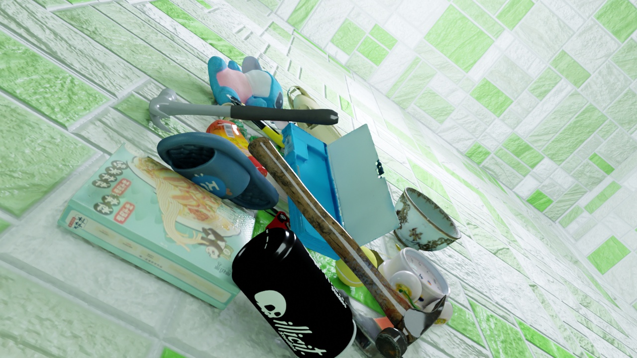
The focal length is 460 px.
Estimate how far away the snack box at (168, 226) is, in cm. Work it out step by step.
Edges: (70, 199), (239, 291)
Real size ≈ 22.3 cm
Apparent size = √((239 - 70)² + (291 - 199)²) = 192 px
Distance from the camera = focal length · real size / apparent size = 460 · 22.3 / 192 = 53.4 cm
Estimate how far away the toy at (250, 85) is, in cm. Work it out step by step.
Edges: (209, 83), (279, 83)
Real size ≈ 15.3 cm
Apparent size = 279 - 209 = 70 px
Distance from the camera = focal length · real size / apparent size = 460 · 15.3 / 70 = 100.5 cm
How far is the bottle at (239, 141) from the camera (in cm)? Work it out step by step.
Edges: (207, 127), (267, 172)
Real size ≈ 12.7 cm
Apparent size = √((267 - 207)² + (172 - 127)²) = 75 px
Distance from the camera = focal length · real size / apparent size = 460 · 12.7 / 75 = 77.9 cm
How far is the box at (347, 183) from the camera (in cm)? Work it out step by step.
Edges: (338, 138), (338, 258)
Real size ≈ 18.6 cm
Apparent size = 258 - 138 = 120 px
Distance from the camera = focal length · real size / apparent size = 460 · 18.6 / 120 = 71.3 cm
